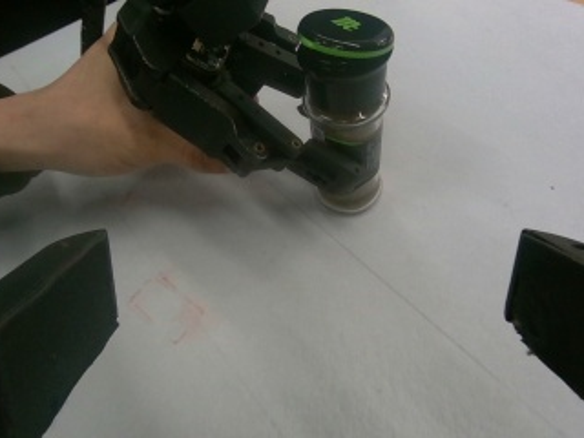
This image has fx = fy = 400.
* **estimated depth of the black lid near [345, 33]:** 15.9 cm
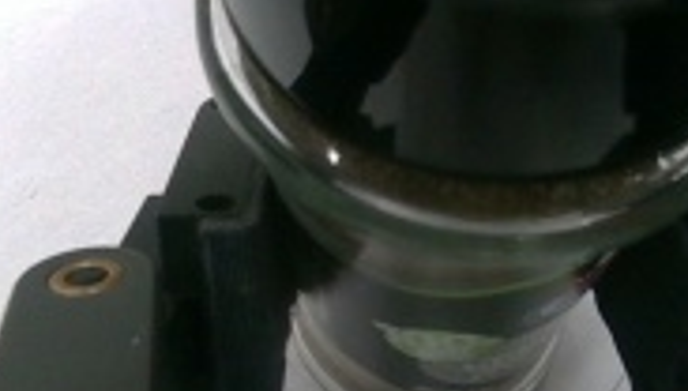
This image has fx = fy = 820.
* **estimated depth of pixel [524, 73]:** 3.5 cm
